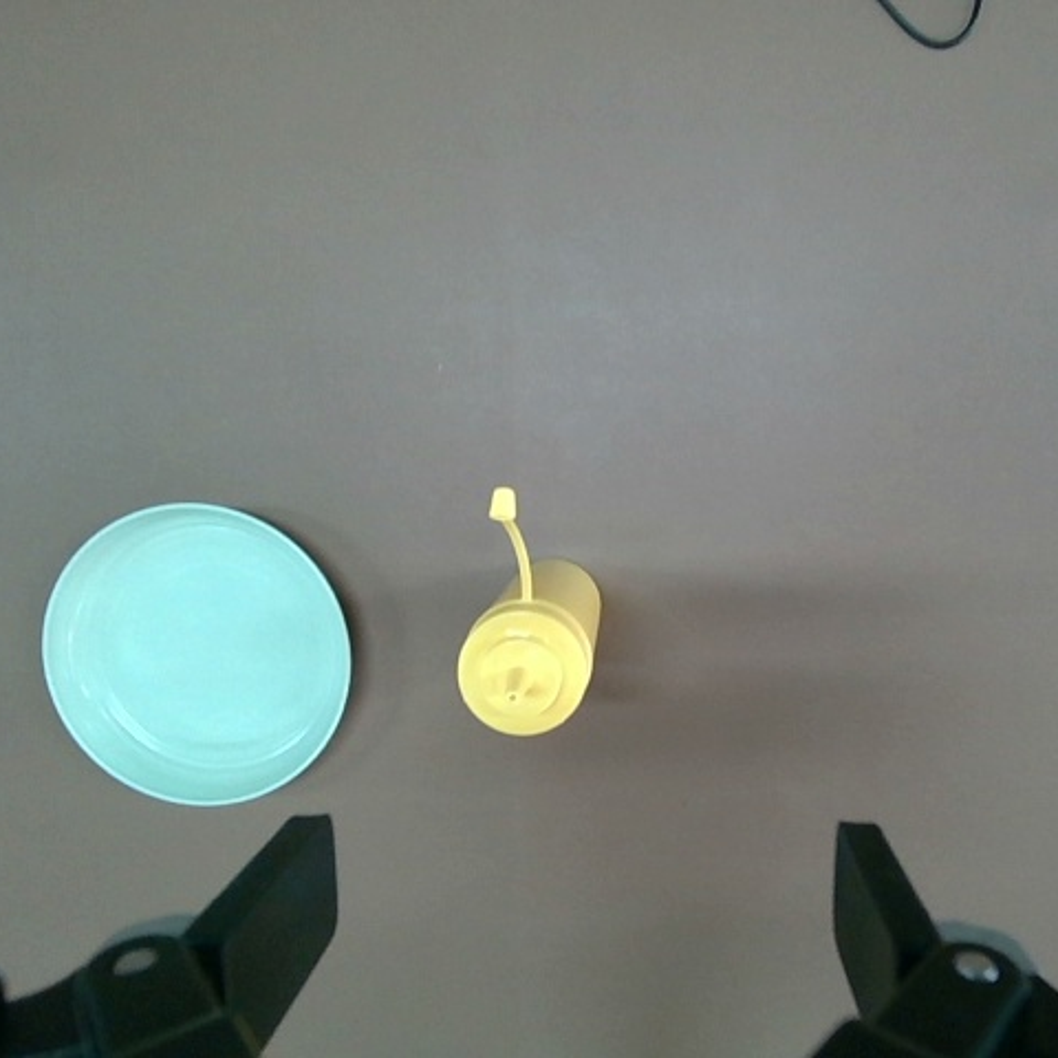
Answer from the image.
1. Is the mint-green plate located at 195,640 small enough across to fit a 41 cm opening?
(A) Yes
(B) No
A
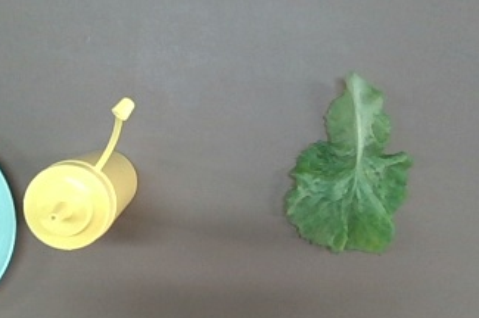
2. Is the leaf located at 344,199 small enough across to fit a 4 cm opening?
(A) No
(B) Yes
A
